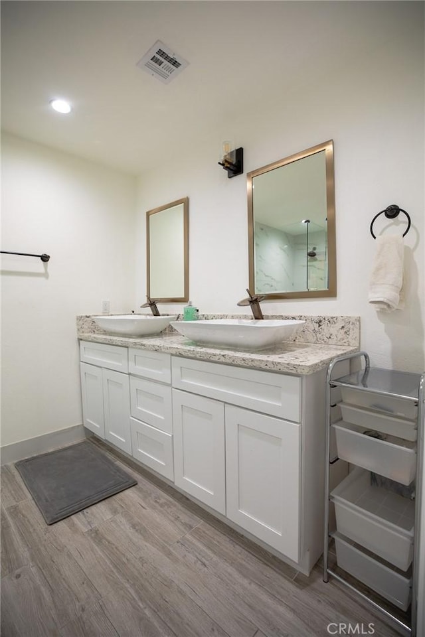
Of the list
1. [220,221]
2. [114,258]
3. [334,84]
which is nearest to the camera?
[334,84]

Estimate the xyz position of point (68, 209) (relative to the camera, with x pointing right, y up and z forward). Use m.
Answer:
(-1.17, 0.89, 2.29)

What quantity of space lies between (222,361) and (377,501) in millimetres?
841

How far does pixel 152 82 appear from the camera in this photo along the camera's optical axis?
5.06ft

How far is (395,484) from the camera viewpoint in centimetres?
119

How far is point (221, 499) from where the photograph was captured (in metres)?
1.31

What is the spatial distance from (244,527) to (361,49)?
2.26 meters

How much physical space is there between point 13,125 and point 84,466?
93.4 inches

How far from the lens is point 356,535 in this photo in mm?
1085

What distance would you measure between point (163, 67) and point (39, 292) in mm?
1684

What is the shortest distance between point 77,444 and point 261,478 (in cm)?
175

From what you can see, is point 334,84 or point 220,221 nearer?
point 334,84

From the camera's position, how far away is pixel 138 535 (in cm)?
135

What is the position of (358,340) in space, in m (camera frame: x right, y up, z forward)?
(0.72, -0.11, 1.38)

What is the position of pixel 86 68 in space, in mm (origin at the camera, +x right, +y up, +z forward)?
(-643, 1278, 1442)

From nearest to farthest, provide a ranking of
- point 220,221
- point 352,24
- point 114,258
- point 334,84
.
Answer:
point 352,24 → point 334,84 → point 220,221 → point 114,258

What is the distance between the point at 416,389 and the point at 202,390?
0.85 m

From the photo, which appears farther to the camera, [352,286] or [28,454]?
[28,454]

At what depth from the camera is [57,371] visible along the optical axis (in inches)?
88.8

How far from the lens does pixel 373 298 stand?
123 centimetres

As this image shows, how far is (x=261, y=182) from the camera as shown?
1750 millimetres

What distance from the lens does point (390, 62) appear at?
1.28 m

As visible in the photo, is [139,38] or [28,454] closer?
[139,38]
